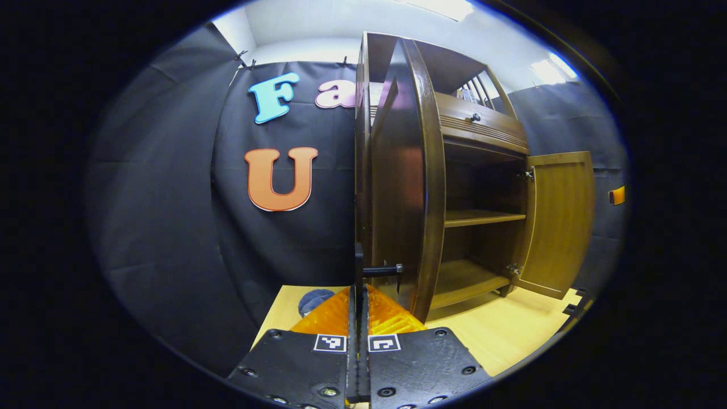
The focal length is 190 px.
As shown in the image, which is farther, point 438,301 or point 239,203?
point 239,203

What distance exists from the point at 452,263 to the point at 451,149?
0.56m

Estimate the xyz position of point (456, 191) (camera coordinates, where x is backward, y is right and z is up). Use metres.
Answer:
(-0.703, 0.404, 0.075)

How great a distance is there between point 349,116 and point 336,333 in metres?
0.85

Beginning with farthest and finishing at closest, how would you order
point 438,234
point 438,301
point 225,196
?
1. point 225,196
2. point 438,301
3. point 438,234

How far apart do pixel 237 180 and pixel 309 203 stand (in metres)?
0.33

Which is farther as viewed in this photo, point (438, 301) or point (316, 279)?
point (316, 279)

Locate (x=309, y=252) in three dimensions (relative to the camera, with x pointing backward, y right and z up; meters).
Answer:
(-0.716, -0.222, -0.216)

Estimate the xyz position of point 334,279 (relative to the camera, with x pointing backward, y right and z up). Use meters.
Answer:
(-0.752, -0.123, -0.371)

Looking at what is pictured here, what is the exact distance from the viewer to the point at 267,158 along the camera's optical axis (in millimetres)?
646

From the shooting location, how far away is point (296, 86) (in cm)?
64.7

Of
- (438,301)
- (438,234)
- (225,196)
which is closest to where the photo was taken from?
(438,234)

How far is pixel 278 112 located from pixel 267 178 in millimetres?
347

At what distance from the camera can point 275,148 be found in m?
0.66

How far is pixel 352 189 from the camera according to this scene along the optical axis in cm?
74.7

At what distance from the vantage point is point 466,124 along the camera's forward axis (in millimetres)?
344

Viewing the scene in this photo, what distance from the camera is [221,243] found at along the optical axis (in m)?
0.57

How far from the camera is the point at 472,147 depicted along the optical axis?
1.193 feet

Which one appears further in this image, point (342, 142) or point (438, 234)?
point (342, 142)

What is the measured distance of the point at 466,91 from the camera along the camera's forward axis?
555mm

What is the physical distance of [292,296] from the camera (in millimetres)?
573

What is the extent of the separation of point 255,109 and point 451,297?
1.11 metres

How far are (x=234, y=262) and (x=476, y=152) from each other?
3.268 ft
